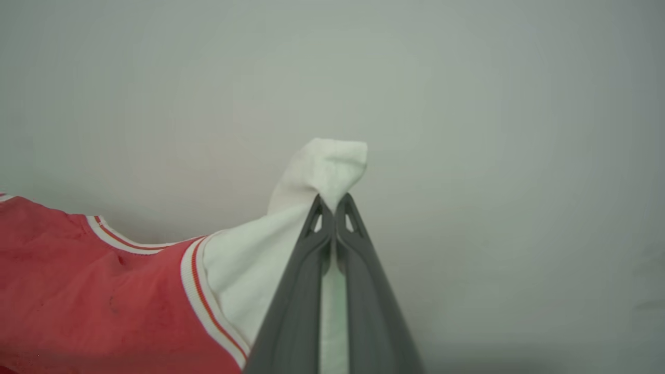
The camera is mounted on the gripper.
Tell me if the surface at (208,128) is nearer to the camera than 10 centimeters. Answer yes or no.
No
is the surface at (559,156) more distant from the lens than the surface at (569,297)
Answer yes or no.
No
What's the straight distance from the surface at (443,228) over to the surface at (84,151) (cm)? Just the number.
41.0
